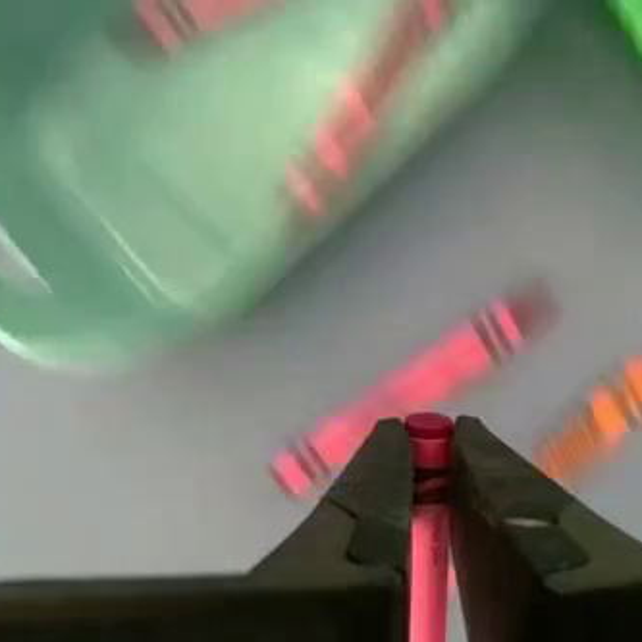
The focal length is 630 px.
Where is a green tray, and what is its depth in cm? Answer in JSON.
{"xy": [66, 157], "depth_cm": 18.7}
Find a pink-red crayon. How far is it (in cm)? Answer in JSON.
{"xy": [490, 336], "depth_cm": 17.2}
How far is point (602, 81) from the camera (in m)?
0.167
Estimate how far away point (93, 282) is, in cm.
16.7
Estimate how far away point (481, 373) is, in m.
0.173
